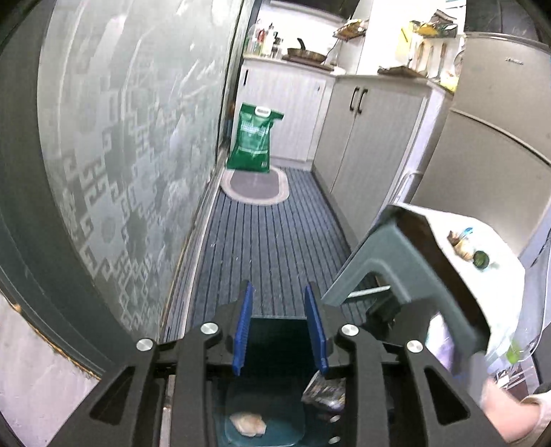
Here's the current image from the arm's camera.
Of the two, the striped floor mat at (276, 237) and the grey plastic stool at (373, 252), the farther is the striped floor mat.
From the camera's viewpoint, the closer of the surface at (410, 123) and the surface at (329, 404) is the surface at (329, 404).
From the viewpoint of this photo, the surface at (328, 146) is one hundred twenty-four centimetres away.
From the camera's viewpoint, the closer of the surface at (403, 79) and the surface at (133, 103) is the surface at (133, 103).
